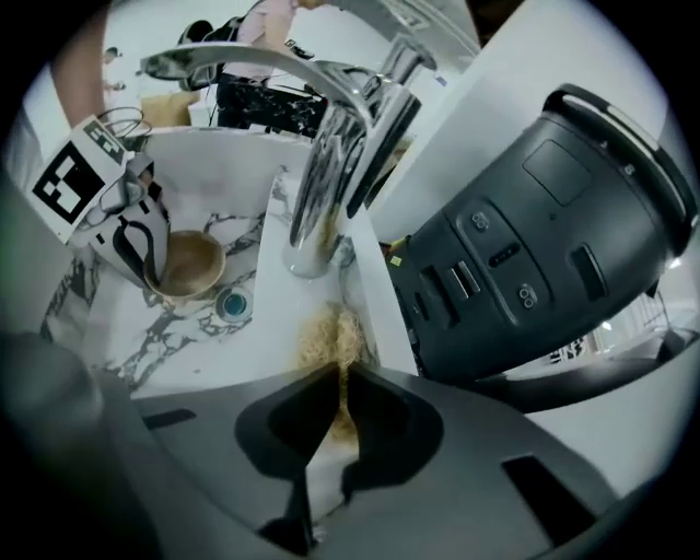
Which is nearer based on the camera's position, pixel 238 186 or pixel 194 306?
pixel 194 306

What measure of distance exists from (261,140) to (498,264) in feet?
1.82

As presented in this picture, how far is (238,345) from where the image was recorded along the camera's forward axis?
0.21 metres

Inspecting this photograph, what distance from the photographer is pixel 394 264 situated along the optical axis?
2.206 ft

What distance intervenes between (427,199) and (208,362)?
2.744 feet

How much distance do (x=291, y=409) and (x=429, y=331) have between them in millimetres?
552

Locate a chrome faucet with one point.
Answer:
(328,142)

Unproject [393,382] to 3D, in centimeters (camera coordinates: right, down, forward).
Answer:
(2.5, 5.2, 7.7)

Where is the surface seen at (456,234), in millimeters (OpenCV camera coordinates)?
(327, -143, 426)

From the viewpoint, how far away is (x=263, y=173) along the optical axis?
0.24 meters

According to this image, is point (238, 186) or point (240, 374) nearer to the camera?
point (240, 374)

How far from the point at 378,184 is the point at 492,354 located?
0.76 meters

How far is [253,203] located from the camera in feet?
0.93

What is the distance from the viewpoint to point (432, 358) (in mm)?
498

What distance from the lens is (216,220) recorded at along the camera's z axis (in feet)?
0.90

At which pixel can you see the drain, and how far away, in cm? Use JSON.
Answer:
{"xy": [232, 303], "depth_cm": 22.9}

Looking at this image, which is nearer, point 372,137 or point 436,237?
point 372,137

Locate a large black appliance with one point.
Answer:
[525,252]

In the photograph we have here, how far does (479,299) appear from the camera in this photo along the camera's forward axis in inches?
14.37

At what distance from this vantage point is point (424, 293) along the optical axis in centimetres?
52.8
